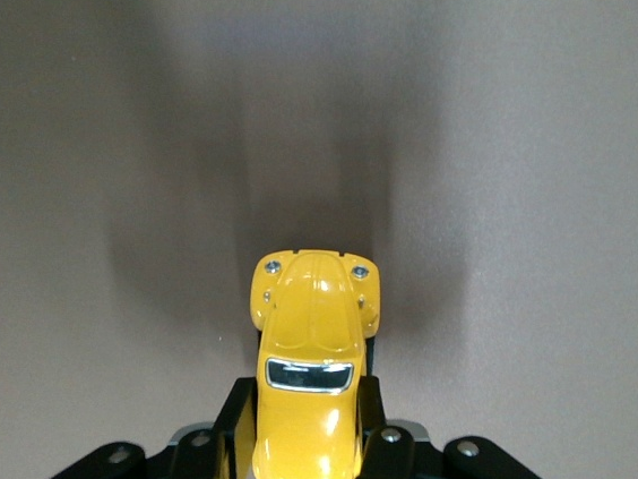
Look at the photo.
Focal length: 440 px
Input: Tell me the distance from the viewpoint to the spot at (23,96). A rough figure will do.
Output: 17 cm
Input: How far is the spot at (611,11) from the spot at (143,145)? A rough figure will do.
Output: 17 cm
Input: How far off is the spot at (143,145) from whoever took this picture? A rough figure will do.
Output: 17 cm
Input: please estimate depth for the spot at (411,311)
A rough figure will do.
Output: 17 cm
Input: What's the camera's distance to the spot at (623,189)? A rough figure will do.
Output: 15 cm
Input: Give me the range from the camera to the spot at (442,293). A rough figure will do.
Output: 17 cm
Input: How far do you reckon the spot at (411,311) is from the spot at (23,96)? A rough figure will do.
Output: 17 cm
